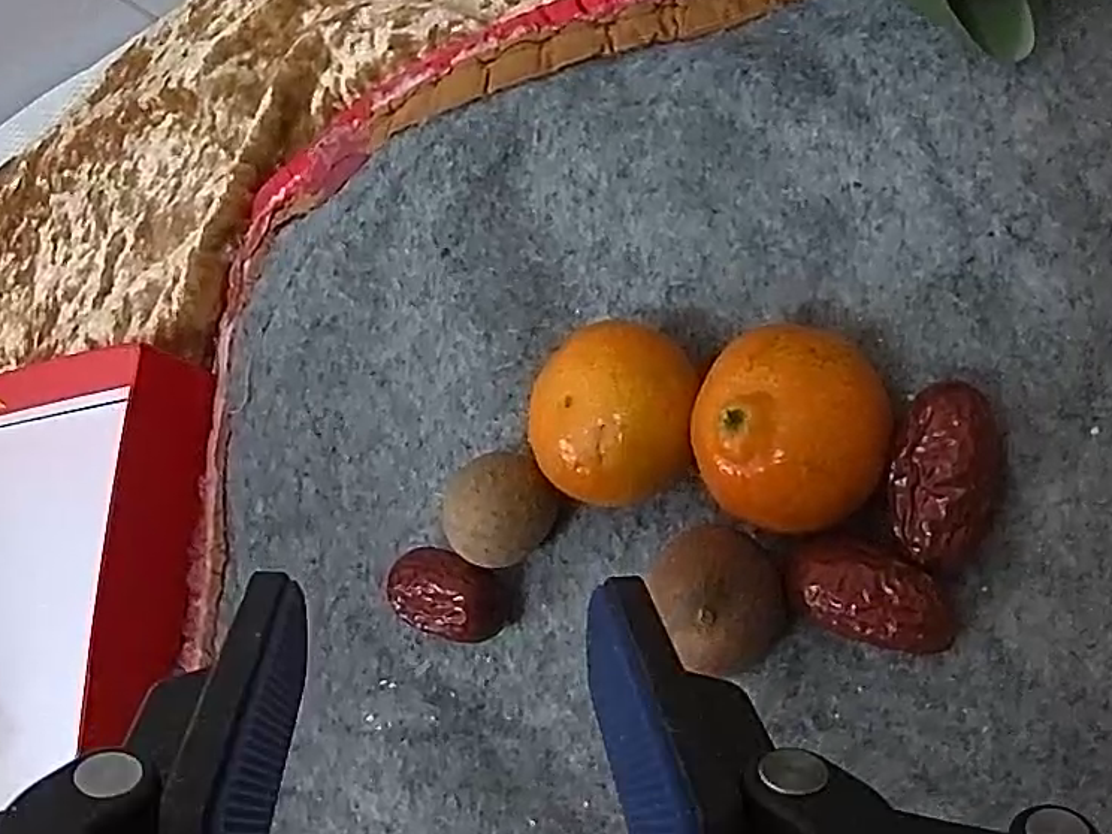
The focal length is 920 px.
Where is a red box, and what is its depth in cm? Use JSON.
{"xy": [174, 443], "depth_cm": 25.0}
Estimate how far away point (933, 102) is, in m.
0.143
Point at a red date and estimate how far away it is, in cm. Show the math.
Location: (446, 595)
Opposite edges: (386, 578), (520, 613)
Apparent size = √((520 − 386)² + (613 − 578)²) = 138 px
True size ≈ 2.9 cm
Depth = focal length × true size / apparent size = 920 × 2.9 / 138 = 19.3 cm
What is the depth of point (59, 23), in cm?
39.7
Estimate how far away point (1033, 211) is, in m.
0.130
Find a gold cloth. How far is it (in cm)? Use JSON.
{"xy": [144, 144], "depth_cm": 34.2}
